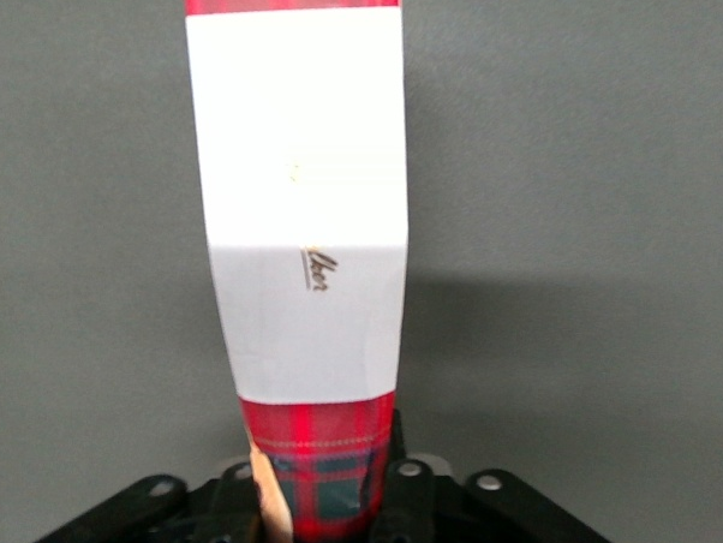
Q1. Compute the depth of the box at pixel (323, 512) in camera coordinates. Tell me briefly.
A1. 99 millimeters, roughly.

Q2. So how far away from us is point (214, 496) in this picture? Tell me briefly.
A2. Close to 107 millimeters.

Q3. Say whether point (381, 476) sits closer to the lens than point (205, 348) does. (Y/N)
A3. Y.

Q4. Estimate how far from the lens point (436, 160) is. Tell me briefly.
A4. 172 millimeters or so.

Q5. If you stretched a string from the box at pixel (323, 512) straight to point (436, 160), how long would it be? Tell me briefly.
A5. 123 millimeters or so.

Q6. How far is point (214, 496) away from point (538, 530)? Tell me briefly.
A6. I'd say 71 millimeters.

